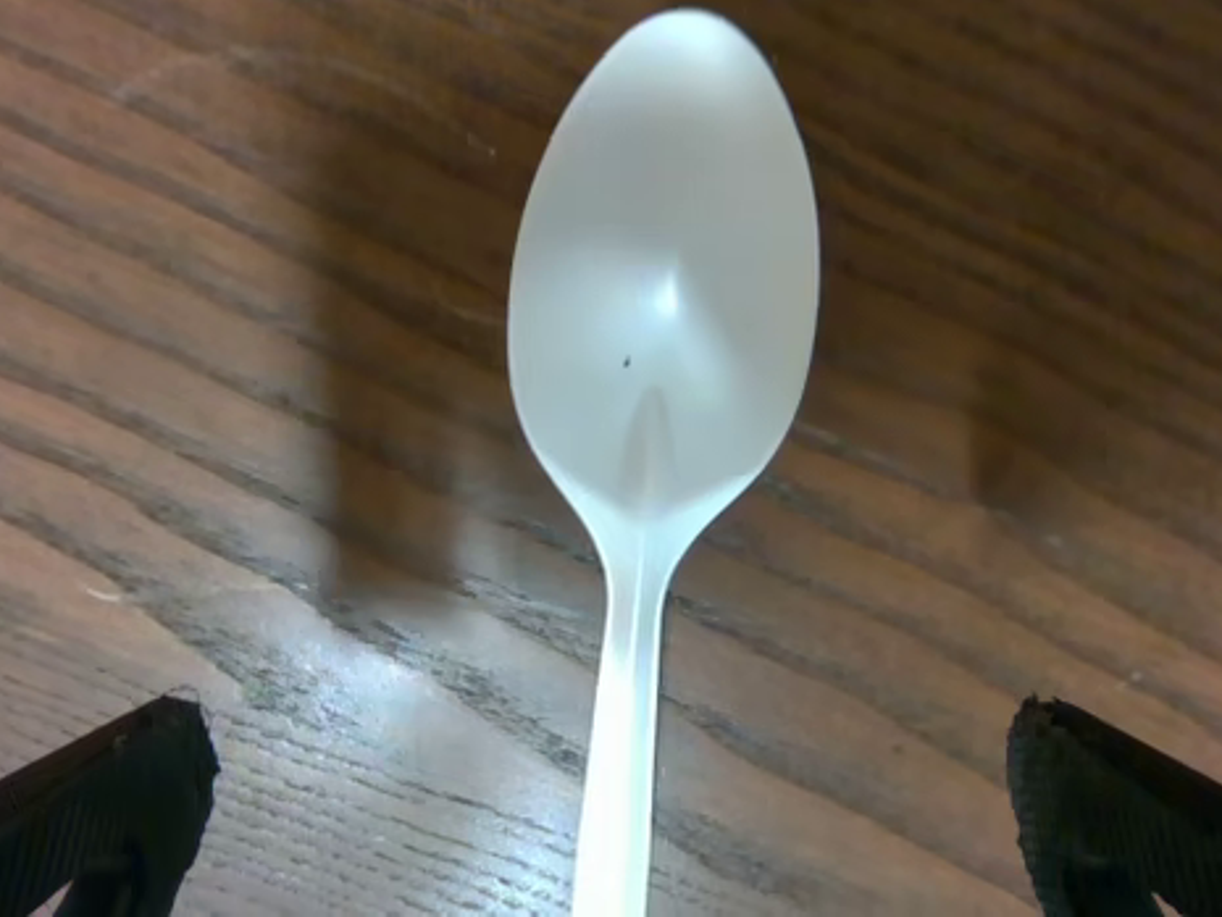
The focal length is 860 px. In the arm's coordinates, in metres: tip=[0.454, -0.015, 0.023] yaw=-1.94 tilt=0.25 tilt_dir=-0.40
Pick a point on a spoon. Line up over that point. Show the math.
Spoon: pixel (660, 313)
Spot straight below the gripper: (591, 627)
Offset right in the image ≈ 0.008 m
Offset up in the image ≈ 0.047 m
Image right, in the arm's axes = (cos(yaw), sin(yaw)) = (cos(-1.94), sin(-1.94)) = (-0.361, -0.933)
Image up, in the arm's axes = (-sin(yaw), cos(yaw)) = (0.933, -0.361)
Move = offset right × image right + offset up × image up = 0.008 × (-0.361, -0.933) + 0.047 × (0.933, -0.361) = (0.041, -0.024) m
Target = tip + move = (0.454, -0.015) + (0.041, -0.024) = (0.495, -0.039) m
Distance to move = √(0.041² + (-0.024)²) = 0.048 m
Lined up before moving (within 0.02 m)? 0.048 ≥ 0.02, so no
